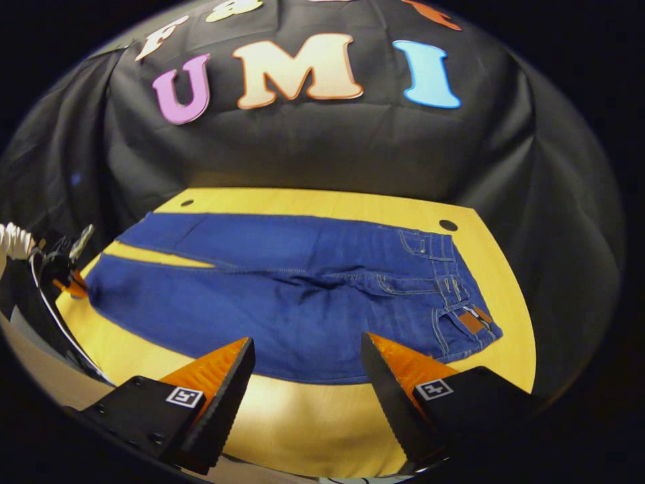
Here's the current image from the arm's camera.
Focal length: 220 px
Q: I want to know how far the waist located at (453, 283) is from the camera. Measure in cm. No need to be exact. Don't use digits.
A: Thirty-two centimetres
Q: The surface at (351, 209) or the surface at (357, 228), which one's closer?
A: The surface at (357, 228)
Q: How far away from the viewer does the surface at (439, 340) sit in cm? No need to be exact. Don't use digits.
A: Twenty-four centimetres
